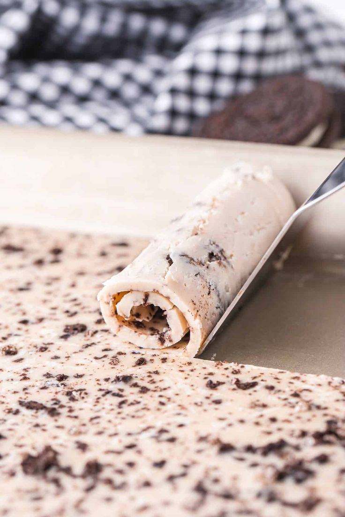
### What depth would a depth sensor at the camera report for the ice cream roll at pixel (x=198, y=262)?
roughly 0.243 m

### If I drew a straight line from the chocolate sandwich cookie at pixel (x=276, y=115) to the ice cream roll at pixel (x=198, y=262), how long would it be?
roughly 0.141 m

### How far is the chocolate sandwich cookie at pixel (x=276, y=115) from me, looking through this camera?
roughly 0.370 m

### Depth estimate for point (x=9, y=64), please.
roughly 0.415 m

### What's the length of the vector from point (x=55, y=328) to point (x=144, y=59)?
roughly 0.202 m

